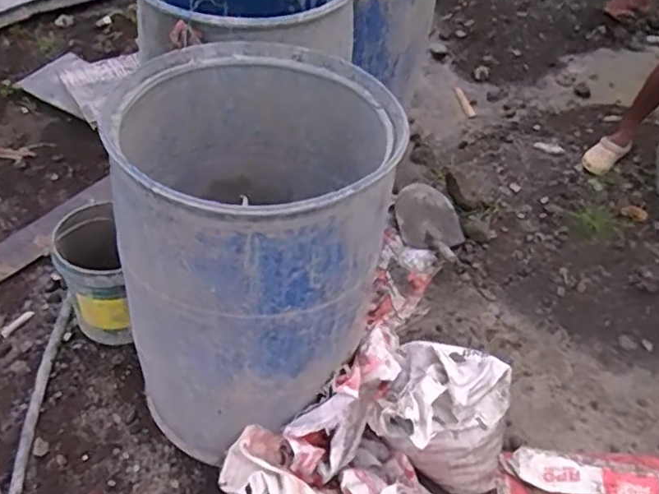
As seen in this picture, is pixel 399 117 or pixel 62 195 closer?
pixel 399 117

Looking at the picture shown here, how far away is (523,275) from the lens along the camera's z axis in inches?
71.15

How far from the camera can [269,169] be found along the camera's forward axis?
1442 millimetres

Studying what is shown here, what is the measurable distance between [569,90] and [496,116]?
32.4 cm

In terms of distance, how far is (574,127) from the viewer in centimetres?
220.6

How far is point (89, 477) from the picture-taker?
1.39m

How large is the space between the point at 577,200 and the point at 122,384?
143.9 centimetres

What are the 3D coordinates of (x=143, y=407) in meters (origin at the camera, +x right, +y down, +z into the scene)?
(-0.452, 0.389, 1.510)

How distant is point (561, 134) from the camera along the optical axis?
219.2cm

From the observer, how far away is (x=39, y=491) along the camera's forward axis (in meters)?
1.35

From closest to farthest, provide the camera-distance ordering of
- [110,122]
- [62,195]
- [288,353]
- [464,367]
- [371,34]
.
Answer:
[110,122] → [288,353] → [464,367] → [371,34] → [62,195]

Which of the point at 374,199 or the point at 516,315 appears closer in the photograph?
the point at 374,199

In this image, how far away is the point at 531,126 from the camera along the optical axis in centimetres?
223.9

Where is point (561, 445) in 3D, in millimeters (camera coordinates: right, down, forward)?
(542, 463, 1477)

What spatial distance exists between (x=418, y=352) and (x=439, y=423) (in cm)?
16.7

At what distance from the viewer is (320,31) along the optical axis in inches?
52.79

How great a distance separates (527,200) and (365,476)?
106.3 centimetres

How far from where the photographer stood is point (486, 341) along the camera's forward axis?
168.3 centimetres

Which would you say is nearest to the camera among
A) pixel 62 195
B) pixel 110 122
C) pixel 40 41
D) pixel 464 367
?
pixel 110 122

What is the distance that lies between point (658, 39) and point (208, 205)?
2314 mm

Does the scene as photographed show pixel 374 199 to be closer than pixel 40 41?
Yes

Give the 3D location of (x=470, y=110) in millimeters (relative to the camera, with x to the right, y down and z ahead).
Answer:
(523, -507, 2326)

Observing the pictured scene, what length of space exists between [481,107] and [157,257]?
5.383 ft
